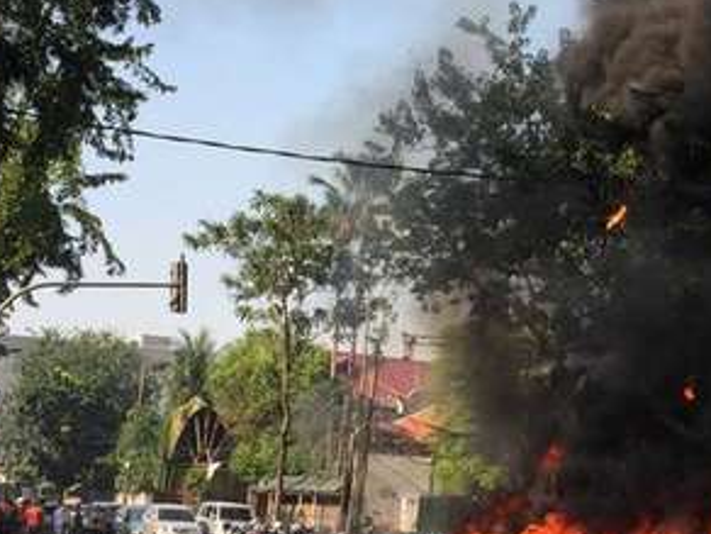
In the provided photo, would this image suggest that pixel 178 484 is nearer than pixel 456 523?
No

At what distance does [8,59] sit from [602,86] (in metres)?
9.59

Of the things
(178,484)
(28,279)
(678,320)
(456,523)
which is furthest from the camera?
(178,484)

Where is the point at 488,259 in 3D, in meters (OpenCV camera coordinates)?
(2.31, -0.13, 27.60)

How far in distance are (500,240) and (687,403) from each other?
15.7ft

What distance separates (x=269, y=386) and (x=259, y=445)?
8.40ft

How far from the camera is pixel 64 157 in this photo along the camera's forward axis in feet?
81.9

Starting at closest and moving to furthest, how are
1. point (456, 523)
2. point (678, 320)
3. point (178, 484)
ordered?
point (678, 320), point (456, 523), point (178, 484)

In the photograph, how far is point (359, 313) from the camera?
1579 inches

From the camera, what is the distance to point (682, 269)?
24.0m

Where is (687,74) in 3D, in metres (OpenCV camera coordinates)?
(5.25, -3.05, 24.68)

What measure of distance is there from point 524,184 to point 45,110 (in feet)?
26.1

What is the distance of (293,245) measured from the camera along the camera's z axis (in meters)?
45.8

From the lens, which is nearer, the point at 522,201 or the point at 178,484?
the point at 522,201

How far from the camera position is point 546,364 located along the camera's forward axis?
87.2 ft

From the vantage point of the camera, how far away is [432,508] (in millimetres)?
37382

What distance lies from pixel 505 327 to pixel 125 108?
7.63m

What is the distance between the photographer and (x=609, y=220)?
84.1ft

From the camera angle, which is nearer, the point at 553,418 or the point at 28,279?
the point at 553,418

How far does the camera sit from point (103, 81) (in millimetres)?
24002

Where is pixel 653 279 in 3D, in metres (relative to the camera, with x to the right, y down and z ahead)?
(4.59, 0.19, 24.14)

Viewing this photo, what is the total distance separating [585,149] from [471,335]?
427 centimetres

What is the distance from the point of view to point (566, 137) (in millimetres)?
26608
